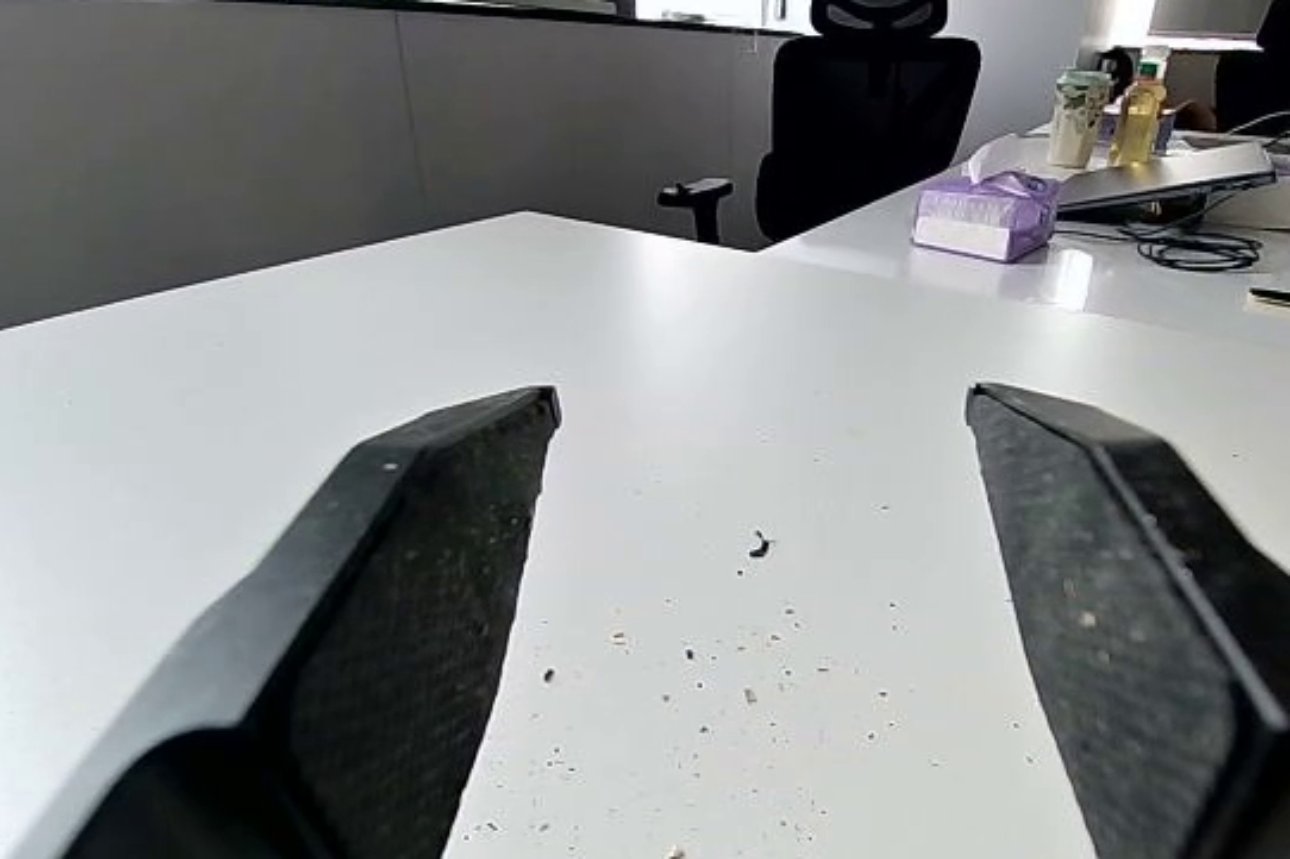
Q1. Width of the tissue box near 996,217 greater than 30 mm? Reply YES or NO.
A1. YES

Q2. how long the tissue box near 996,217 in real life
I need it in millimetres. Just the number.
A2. 129

